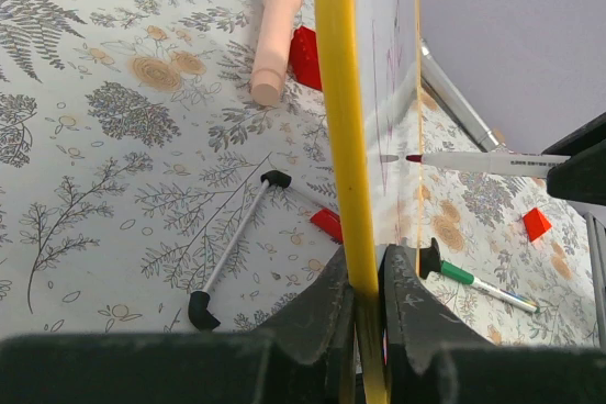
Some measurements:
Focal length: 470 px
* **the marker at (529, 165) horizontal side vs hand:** Right
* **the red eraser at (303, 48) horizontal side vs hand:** Left
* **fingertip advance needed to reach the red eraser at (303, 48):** 36.3 cm
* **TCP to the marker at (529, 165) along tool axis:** 5.8 cm
